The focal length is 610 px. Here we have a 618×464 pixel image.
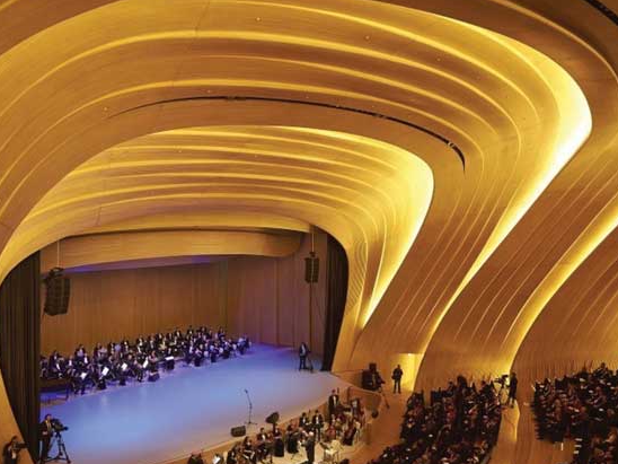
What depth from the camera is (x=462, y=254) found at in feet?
53.7

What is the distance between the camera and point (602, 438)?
11397mm

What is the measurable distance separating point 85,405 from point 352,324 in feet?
29.0

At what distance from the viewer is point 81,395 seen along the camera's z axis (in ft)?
59.3

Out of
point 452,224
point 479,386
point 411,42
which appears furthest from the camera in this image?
point 479,386

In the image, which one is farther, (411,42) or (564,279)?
(564,279)

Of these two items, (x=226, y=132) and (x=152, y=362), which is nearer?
(x=226, y=132)

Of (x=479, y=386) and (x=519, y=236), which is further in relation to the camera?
(x=479, y=386)

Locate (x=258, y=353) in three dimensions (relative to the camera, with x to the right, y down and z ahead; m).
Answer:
(-1.96, 4.80, 24.38)

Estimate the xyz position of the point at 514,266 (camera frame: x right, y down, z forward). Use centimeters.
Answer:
(532, 90, 1564)

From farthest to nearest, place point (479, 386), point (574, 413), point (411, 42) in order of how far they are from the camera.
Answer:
point (479, 386) > point (574, 413) > point (411, 42)

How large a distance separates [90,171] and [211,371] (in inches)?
430

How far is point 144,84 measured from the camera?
26.2 ft

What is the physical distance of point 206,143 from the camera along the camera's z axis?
1283cm

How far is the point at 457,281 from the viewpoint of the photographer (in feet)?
56.3

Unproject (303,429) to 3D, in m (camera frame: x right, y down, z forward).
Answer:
(-0.11, 4.63, 14.50)

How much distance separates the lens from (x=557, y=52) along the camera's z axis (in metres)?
7.11

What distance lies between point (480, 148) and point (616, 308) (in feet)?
25.7

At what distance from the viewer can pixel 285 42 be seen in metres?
7.64

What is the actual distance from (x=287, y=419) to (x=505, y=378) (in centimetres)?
666

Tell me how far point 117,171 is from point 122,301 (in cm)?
1213

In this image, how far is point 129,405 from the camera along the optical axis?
16.8 m

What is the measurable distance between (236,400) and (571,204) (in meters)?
10.2
